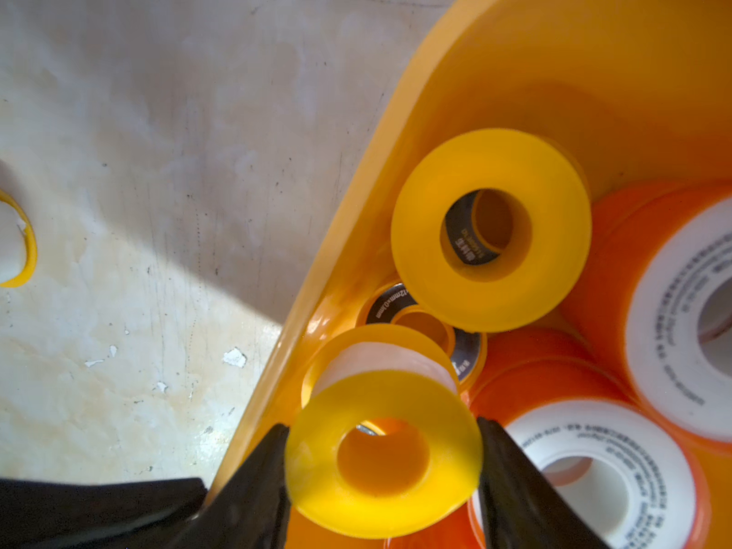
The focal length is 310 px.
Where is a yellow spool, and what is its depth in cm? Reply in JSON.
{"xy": [374, 487], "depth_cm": 9.6}
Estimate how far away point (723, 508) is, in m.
0.105
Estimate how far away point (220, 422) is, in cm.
18.4
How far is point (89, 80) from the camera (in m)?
0.151
